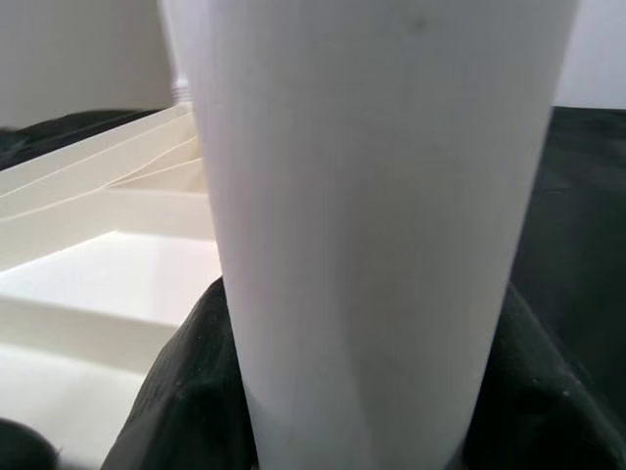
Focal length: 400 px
The spot at (x=481, y=180) is at a depth of 5 centimetres.
The direct distance between the spot at (x=248, y=377) and the spot at (x=280, y=38) works out to 5 centimetres.
Looking through the camera, the spot at (x=312, y=135) is about 5 centimetres away.
The camera depth at the spot at (x=259, y=356) is 6 centimetres.
distance from the spot at (x=259, y=356) to the spot at (x=481, y=180) is roughly 4 centimetres
The image puts the spot at (x=370, y=30) at a depth of 5 centimetres.
